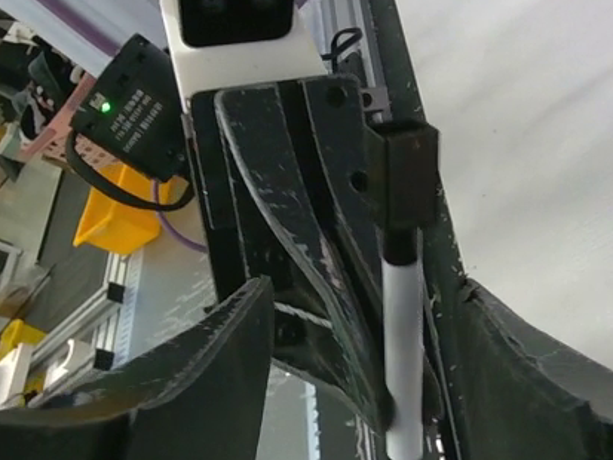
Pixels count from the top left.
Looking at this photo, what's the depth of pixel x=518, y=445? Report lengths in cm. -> 7.9cm
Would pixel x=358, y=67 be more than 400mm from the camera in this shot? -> Yes
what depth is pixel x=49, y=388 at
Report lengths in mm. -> 899mm
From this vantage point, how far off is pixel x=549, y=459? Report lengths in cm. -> 6.6cm
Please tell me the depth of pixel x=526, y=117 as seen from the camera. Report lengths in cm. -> 43.9cm
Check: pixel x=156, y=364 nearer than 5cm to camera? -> No
